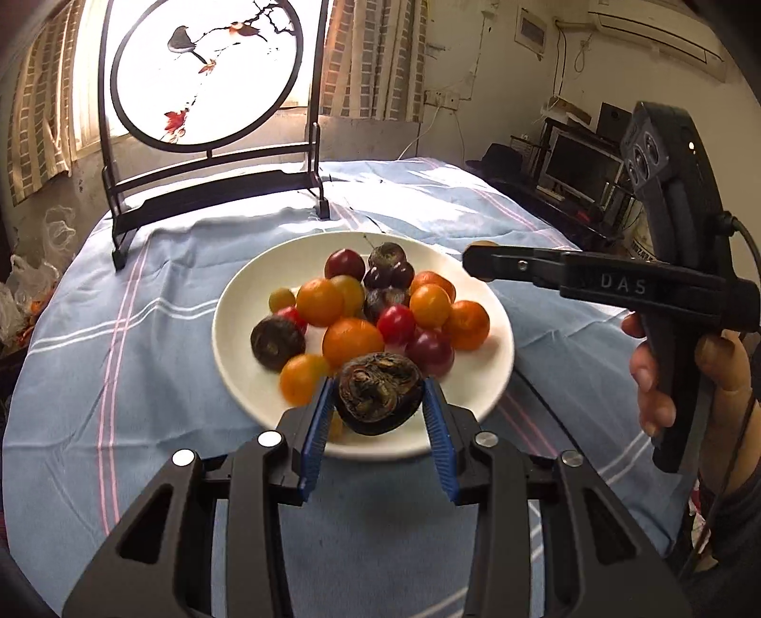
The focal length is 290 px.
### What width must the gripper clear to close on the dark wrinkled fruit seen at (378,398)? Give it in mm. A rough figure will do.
approx. 36 millimeters

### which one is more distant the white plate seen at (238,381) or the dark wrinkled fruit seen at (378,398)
the white plate

